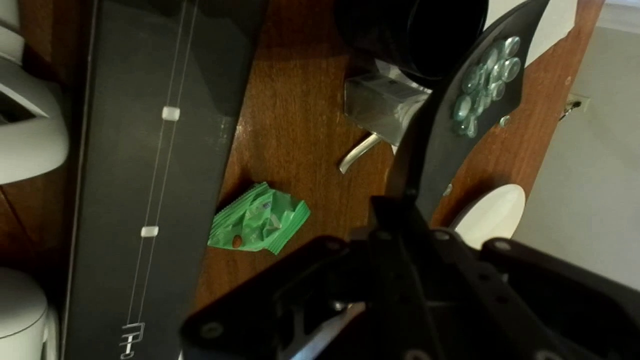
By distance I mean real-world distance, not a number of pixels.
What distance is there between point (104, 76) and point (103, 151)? Roughly 1.7 inches in a straight line.
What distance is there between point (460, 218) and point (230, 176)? Roughly 15.5 inches in a straight line.
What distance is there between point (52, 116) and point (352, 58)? Roughly 9.7 inches in a straight line.
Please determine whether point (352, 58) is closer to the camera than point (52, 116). No
